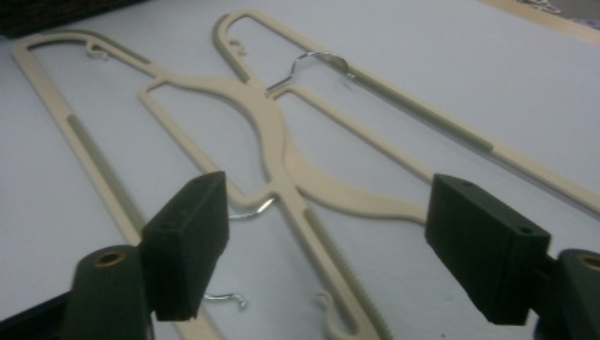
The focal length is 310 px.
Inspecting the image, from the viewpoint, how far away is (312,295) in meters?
0.151

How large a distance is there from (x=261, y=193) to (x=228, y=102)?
0.299ft

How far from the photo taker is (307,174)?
19.5 centimetres

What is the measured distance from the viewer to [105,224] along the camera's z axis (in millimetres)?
175

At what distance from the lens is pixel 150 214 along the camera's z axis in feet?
0.586

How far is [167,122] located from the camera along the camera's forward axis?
0.737ft

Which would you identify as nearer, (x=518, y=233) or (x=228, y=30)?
(x=518, y=233)

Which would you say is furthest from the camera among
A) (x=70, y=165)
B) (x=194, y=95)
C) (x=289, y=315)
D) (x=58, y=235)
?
(x=194, y=95)

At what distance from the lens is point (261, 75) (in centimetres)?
26.1

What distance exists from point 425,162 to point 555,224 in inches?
3.12

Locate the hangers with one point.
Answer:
(276, 142)

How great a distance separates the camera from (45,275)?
0.514 feet

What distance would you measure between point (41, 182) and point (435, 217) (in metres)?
0.226

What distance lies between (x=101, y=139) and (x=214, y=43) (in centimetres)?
13.8

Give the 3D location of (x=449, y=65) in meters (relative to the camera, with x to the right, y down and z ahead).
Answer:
(0.135, -0.094, 0.274)

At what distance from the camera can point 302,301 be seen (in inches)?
5.90

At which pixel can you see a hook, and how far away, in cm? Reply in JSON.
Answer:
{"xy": [265, 207], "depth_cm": 18.2}

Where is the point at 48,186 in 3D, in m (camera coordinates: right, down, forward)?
(-0.156, 0.009, 0.190)

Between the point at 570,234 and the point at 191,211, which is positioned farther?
the point at 570,234
